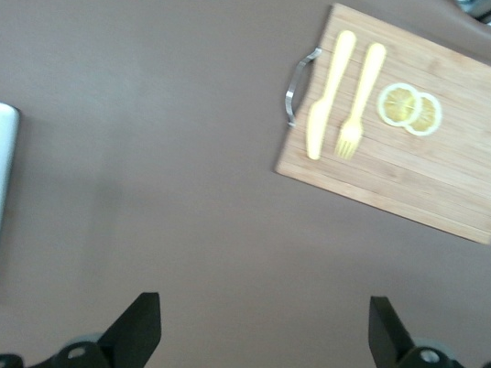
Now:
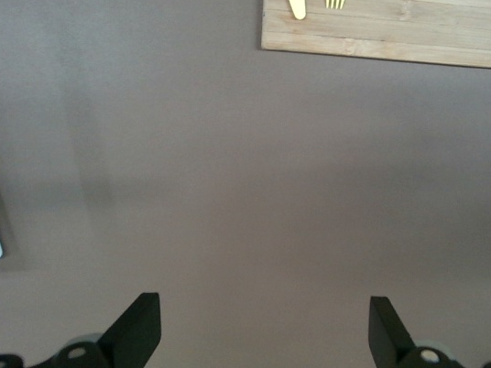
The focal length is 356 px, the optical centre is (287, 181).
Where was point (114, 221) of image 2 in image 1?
[100, 280]
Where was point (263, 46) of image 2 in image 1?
[277, 170]
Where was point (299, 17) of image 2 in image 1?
[312, 157]
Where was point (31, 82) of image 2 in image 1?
[82, 146]
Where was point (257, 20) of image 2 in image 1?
[279, 150]
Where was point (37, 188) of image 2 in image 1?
[45, 231]
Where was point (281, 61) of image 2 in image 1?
[289, 186]
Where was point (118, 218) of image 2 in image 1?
[105, 278]
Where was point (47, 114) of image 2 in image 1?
[82, 174]
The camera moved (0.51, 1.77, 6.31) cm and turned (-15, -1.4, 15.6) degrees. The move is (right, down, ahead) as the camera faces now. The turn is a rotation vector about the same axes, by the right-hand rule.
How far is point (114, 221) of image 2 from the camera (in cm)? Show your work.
Match in image 1: (100, 280)
Lens distortion: small
With the camera's turn undone = (100, 280) rotated by (15, 1.4, -15.6) degrees = (139, 227)
Disparity in x = 139 - 114 = 25 px
Pixels from centre = 139 - 287 = -148 px
Depth = (focal length * move right - pixels from centre * move ahead) / disparity = (356 * 0.51 - (-148) * 6.31) / 25 = (181.56 - (-933.88)) / 25 = 1115.44 / 25 = 44.6 cm
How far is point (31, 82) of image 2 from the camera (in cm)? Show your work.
Match in image 1: (82, 146)
Lens distortion: small
With the camera's turn undone = (82, 146) rotated by (15, 1.4, -15.6) degrees = (71, 108)
Disparity in x = 71 - 31 = 40 px
Pixels from centre = 71 - 287 = -216 px
Depth = (focal length * move right - pixels from centre * move ahead) / disparity = (356 * 0.51 - (-216) * 6.31) / 40 = (181.56 - (-1362.96)) / 40 = 1544.52 / 40 = 38.6 cm
